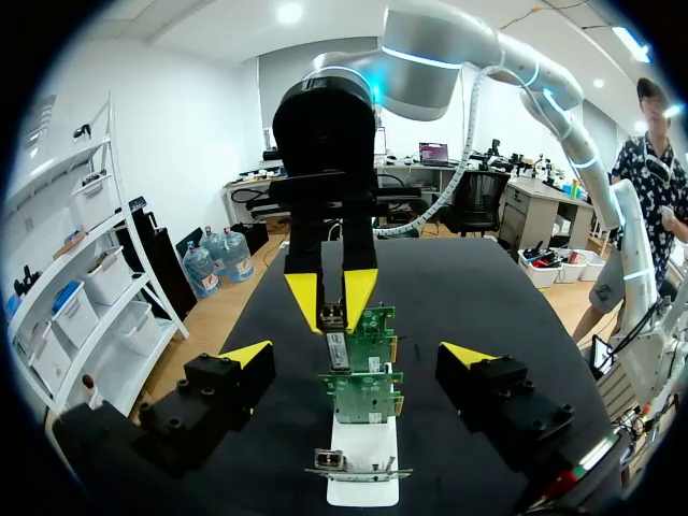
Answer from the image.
Which lies at a shorter distance from the camera: the spot at pixel (526, 166) or the spot at pixel (252, 81)? Answer in a sentence.
The closer one is the spot at pixel (526, 166).
please estimate depth for the spot at pixel (518, 245)
Tell me briefly.
Around 1.57 meters.
Along the viewing direction, how far away is the spot at pixel (493, 353)? Answer in a sentence.
The depth is 0.30 meters.
By what amount is the spot at pixel (270, 178) deeper than the spot at pixel (534, 227)? Answer in a sentence.
It's 0.81 meters farther away.
Could you estimate how far the spot at pixel (446, 128) is from the camera? Tell me briefly.
2.43 meters.
